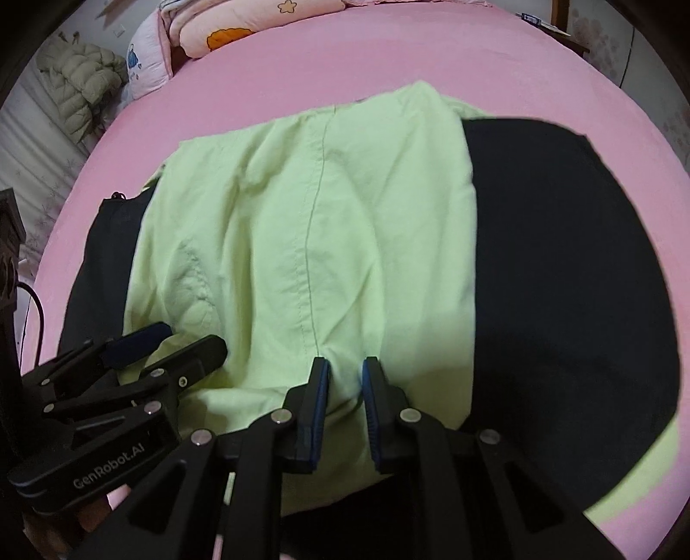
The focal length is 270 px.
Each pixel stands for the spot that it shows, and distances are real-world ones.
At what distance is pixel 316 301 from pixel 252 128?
146 millimetres

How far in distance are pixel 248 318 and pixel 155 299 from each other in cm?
8.9

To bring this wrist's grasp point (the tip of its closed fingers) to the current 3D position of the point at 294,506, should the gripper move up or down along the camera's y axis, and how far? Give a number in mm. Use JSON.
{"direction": "down", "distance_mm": 65}

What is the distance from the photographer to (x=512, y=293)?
0.368ft

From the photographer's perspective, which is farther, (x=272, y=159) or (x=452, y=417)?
(x=272, y=159)

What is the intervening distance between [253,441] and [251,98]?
411 millimetres

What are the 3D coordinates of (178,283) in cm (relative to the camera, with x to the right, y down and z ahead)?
(-11.4, -0.8, 15.3)

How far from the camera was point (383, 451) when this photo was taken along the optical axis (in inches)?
2.68

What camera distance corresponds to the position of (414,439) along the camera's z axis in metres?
0.07

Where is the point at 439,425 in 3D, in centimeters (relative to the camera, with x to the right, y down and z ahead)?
(3.0, 4.1, 7.3)

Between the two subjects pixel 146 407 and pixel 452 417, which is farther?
pixel 452 417

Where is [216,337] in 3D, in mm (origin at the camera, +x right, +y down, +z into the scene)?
(-76, 24, 141)

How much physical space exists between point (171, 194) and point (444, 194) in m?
0.20

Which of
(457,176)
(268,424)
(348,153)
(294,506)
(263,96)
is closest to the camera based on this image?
(268,424)

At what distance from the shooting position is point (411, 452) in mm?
67

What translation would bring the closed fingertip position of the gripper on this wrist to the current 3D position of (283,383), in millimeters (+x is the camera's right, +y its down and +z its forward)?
(-33, 9, 0)

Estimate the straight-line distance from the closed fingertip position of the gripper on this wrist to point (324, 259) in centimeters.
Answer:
5.6

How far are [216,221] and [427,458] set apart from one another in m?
0.16

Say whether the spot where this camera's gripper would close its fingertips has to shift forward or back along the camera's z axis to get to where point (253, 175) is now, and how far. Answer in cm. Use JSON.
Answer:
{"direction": "forward", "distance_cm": 2.4}

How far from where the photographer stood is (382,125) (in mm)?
138

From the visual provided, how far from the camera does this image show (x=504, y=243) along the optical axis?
11.7cm

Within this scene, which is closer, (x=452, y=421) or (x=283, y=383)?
(x=452, y=421)

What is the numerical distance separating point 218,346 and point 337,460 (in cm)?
9.1

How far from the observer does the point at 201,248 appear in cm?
14.6

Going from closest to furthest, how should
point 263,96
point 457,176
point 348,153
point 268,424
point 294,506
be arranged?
1. point 268,424
2. point 294,506
3. point 457,176
4. point 348,153
5. point 263,96

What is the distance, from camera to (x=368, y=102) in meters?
0.15

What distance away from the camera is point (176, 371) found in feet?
0.36
